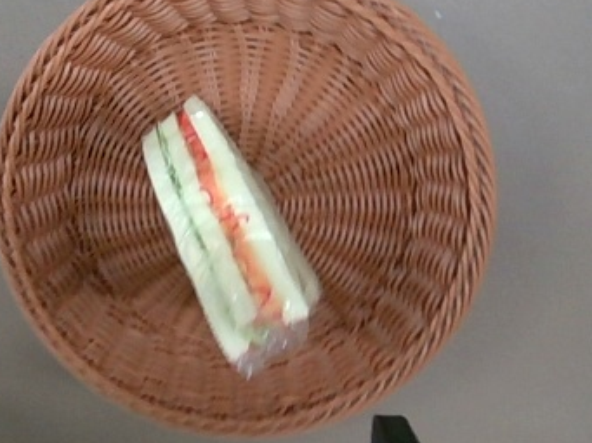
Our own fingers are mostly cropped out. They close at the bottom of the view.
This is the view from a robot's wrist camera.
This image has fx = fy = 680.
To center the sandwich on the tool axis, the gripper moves 1.3 centimeters right and 0.8 centimeters up.
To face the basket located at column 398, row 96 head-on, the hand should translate 11.5 centimeters right and 7.8 centimeters up.
